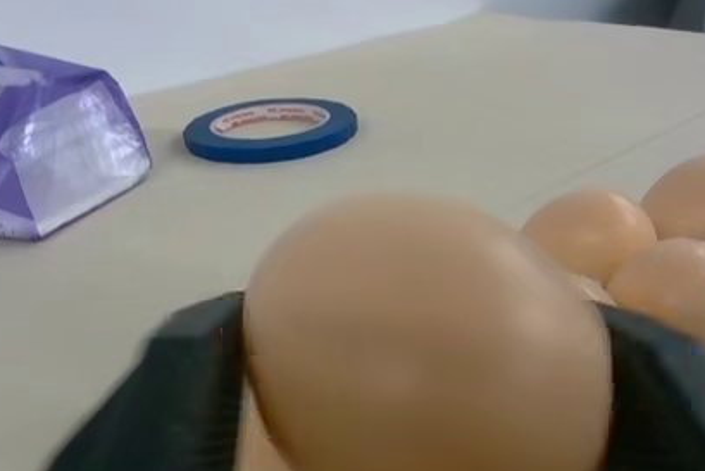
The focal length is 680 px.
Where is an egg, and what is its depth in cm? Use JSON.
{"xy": [431, 380], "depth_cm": 7.5}
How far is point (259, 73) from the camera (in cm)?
63.7
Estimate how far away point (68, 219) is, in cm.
34.2
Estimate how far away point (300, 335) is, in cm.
8.2
